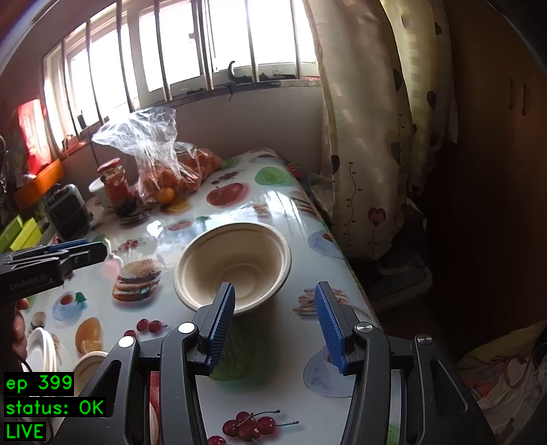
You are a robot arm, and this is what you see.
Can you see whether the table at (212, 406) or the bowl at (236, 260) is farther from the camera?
bowl
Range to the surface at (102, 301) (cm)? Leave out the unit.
23.7
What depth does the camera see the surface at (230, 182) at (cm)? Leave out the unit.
46.9
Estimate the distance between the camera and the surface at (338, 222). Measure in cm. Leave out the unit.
47.7
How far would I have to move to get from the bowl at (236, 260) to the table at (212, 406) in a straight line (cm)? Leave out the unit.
18.1
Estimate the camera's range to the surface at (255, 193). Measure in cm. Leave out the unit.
40.7
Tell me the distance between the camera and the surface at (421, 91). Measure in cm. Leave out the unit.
43.7
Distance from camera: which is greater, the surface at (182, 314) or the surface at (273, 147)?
surface at (273, 147)
